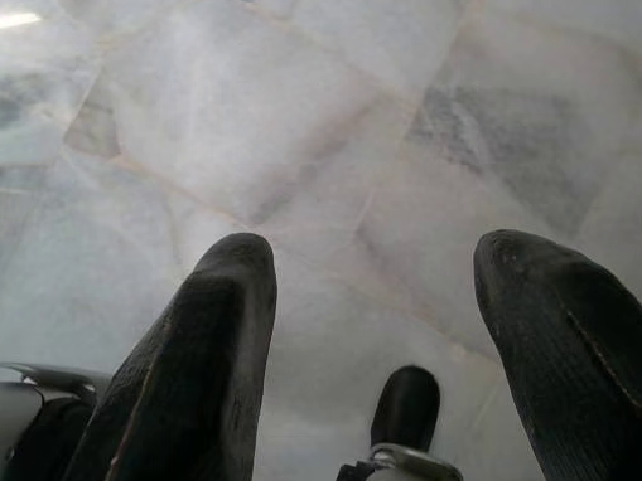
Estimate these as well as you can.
How much distance separates the camera from pixel column 565, row 465?
A) 32 millimetres B) 70 millimetres C) 15 millimetres D) 7 millimetres
=> B
How much distance separates the camera from pixel column 395, row 174?
A) 407 millimetres B) 684 millimetres
=> B
How much distance separates the camera from pixel column 479, row 286?
A) 30 millimetres B) 55 millimetres C) 16 millimetres D) 100 millimetres
=> D
